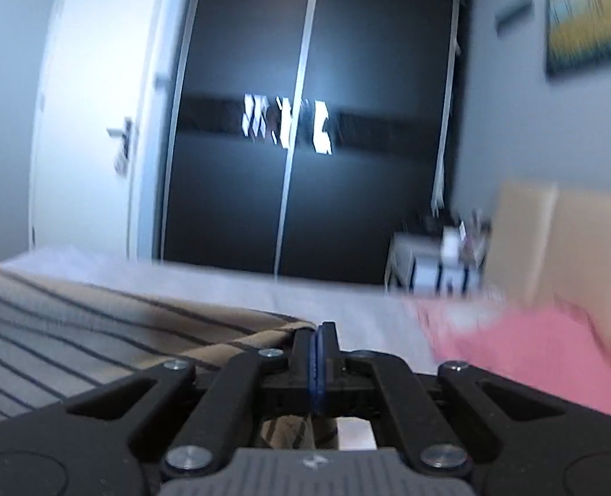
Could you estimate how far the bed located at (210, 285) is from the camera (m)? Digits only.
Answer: 1.50
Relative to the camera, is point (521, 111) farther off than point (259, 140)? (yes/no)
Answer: no
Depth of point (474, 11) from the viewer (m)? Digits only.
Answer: 2.25
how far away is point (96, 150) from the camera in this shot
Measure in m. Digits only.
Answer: 2.40
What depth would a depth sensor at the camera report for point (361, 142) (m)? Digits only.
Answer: 2.45
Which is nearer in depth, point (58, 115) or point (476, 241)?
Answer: point (476, 241)
